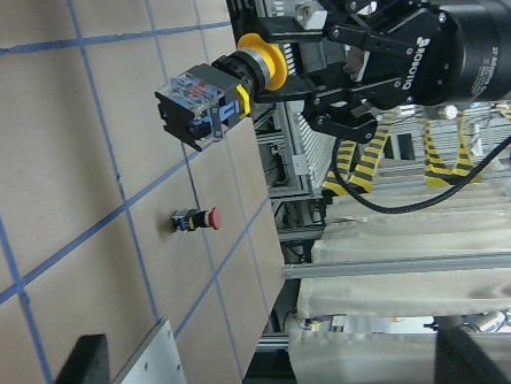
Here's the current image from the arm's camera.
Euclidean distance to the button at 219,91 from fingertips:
22.4 cm.
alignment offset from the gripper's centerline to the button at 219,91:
Left: 1.7 cm, up: 7.6 cm.
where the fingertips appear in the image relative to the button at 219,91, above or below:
Below.
